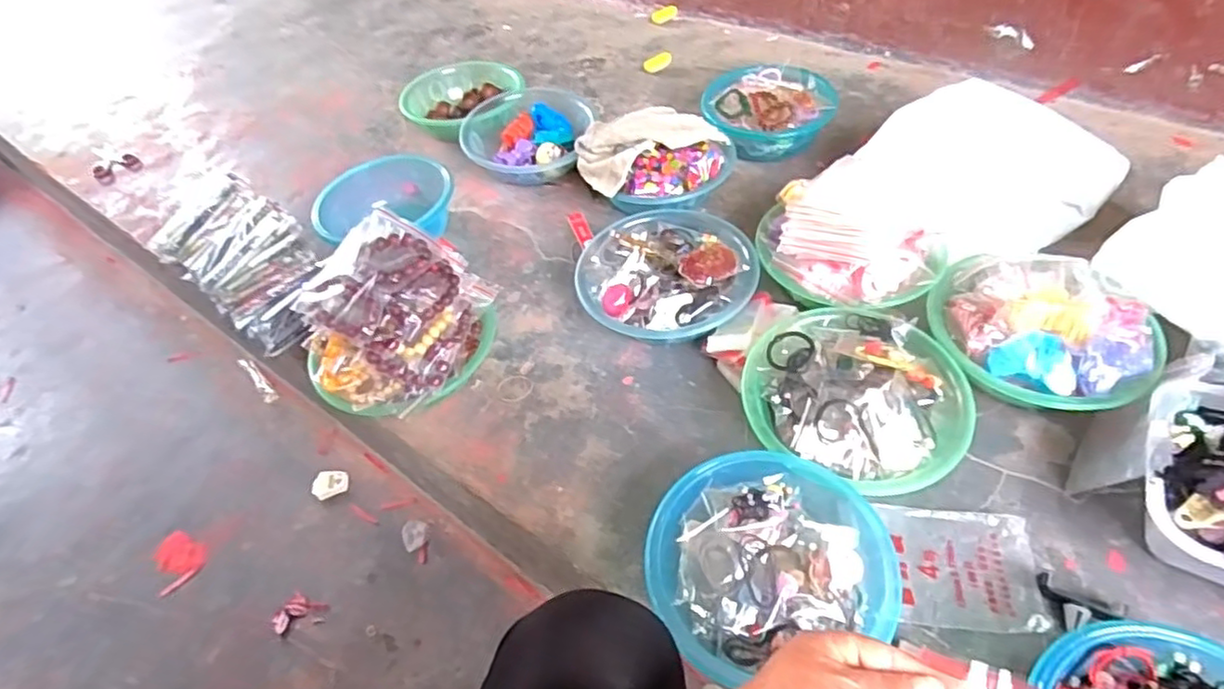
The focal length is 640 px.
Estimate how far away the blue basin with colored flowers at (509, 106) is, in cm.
114.4
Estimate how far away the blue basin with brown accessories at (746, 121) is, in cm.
113.1
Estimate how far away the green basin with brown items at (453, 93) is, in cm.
125.1
